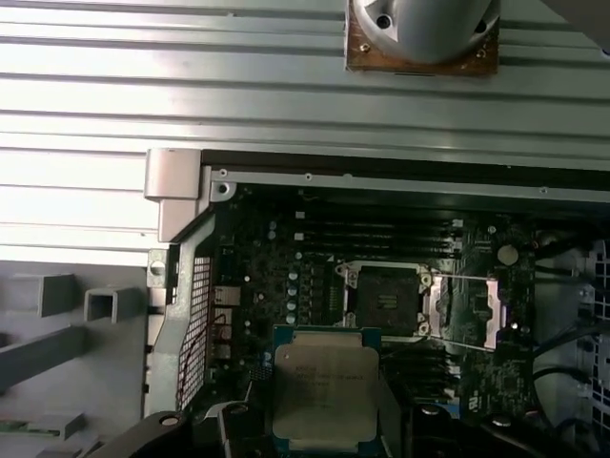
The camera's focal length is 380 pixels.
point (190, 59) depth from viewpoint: 15.8 inches
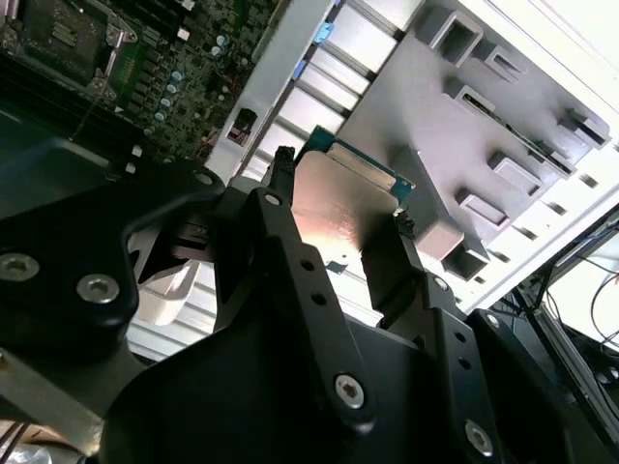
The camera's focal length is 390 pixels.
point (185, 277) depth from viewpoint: 11.4 inches
